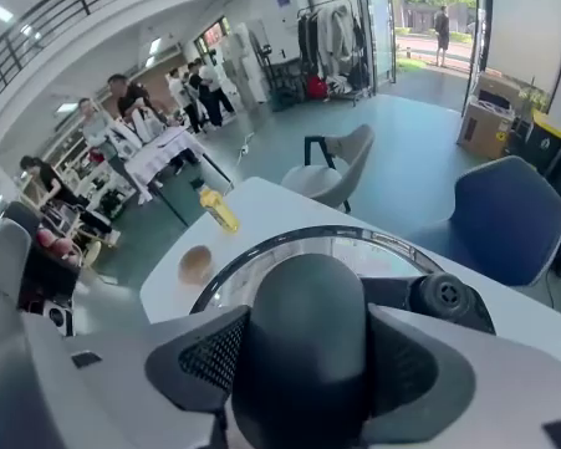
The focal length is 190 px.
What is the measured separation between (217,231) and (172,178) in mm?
3245

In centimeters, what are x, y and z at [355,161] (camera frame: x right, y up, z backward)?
(30.9, 26.7, -72.2)

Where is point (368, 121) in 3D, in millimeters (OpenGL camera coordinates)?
(1242, 1497, -2301)

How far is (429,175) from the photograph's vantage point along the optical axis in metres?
1.469

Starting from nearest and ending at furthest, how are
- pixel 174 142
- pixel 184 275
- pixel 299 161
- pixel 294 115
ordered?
pixel 184 275, pixel 174 142, pixel 299 161, pixel 294 115

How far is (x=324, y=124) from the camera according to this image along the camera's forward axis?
2.588 m

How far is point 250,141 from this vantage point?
3.021m

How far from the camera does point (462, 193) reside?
0.569 metres

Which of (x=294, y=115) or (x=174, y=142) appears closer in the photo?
(x=174, y=142)

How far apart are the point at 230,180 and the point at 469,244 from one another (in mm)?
2385

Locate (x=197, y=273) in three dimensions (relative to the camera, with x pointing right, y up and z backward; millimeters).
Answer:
(-259, -150, -564)

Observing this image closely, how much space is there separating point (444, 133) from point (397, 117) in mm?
732

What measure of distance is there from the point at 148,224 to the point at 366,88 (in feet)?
13.845

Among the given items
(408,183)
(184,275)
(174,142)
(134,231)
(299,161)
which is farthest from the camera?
(134,231)

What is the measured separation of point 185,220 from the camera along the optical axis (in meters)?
2.310

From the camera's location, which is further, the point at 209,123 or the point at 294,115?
the point at 209,123

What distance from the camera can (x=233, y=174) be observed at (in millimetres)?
2520

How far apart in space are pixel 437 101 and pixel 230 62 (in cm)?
458.2

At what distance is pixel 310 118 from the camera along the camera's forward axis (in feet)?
9.347

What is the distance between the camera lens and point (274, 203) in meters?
0.661

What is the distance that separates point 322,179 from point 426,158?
4.696 ft

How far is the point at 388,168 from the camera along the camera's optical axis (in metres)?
1.692

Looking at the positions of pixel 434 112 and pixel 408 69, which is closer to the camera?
pixel 434 112
